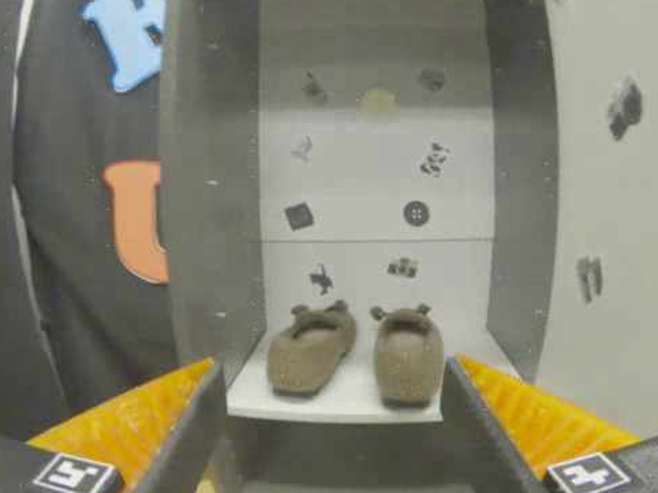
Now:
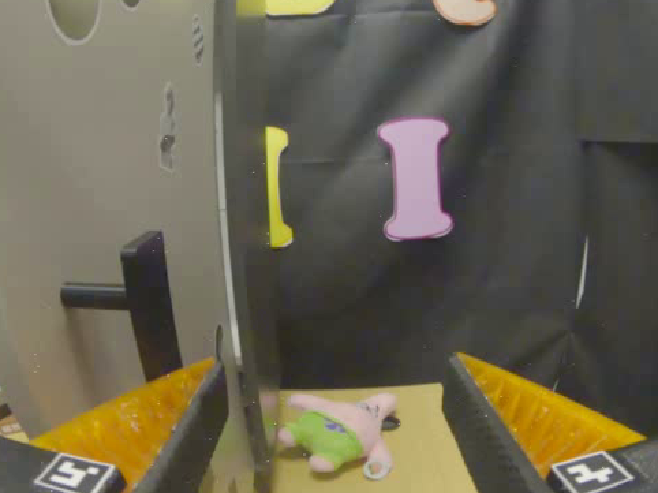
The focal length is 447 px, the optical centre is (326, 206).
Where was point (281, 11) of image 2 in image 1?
hidden
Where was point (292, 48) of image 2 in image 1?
hidden
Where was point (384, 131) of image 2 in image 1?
hidden
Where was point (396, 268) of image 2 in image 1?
hidden
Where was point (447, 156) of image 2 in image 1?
hidden
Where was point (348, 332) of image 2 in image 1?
hidden
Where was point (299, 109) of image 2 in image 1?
hidden
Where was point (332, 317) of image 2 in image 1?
hidden
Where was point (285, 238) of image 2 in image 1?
hidden
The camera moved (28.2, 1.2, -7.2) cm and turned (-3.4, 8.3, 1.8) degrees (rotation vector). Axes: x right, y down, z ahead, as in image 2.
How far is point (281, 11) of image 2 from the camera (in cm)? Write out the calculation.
In image 1: hidden, so can't triangulate
Depth ≈ 102.3 cm
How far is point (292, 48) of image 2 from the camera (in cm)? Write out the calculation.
In image 1: hidden, so can't triangulate
Depth ≈ 104.2 cm
